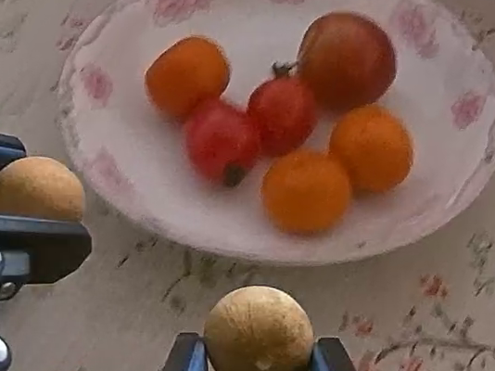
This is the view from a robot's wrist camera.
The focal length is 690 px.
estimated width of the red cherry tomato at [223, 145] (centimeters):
3.1
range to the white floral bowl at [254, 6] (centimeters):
33.3
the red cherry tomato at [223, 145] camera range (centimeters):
25.8
